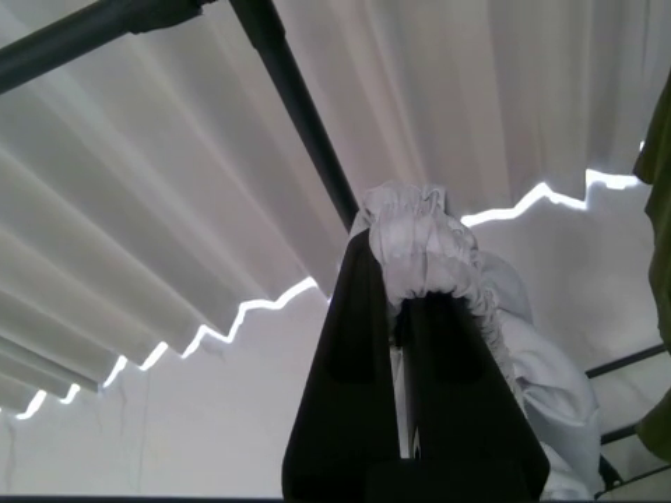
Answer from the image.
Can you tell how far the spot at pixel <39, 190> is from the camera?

1066 mm

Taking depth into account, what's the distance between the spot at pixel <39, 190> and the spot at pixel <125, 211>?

190 mm

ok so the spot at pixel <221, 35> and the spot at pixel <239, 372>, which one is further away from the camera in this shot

the spot at pixel <239, 372>

